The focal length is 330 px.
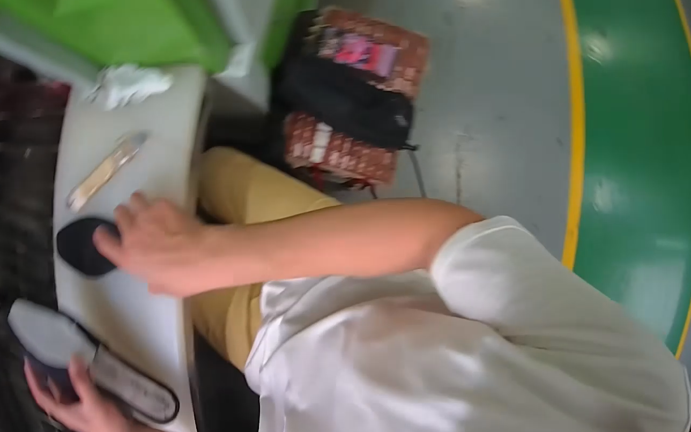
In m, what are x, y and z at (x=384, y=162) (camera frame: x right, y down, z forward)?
(0.075, -0.103, 0.622)

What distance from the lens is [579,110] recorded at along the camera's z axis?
113.8 centimetres

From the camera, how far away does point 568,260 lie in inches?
45.41

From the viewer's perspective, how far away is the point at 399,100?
57.3cm

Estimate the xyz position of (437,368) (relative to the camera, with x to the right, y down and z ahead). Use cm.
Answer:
(6.2, 10.6, 20.4)

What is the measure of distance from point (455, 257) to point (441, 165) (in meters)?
0.95

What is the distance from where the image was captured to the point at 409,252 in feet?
1.02

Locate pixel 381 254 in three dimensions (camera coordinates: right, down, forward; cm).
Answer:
(3.4, 3.7, 30.8)

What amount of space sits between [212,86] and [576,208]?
141.6 cm

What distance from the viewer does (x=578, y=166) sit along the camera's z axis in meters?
1.17

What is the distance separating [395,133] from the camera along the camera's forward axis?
0.60m

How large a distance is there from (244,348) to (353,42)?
0.58m

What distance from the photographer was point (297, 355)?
1.169 ft

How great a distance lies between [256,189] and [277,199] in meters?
0.04

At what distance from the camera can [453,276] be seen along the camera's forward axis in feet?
0.87

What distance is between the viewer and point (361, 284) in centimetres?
42.9

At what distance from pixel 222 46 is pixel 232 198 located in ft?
0.85
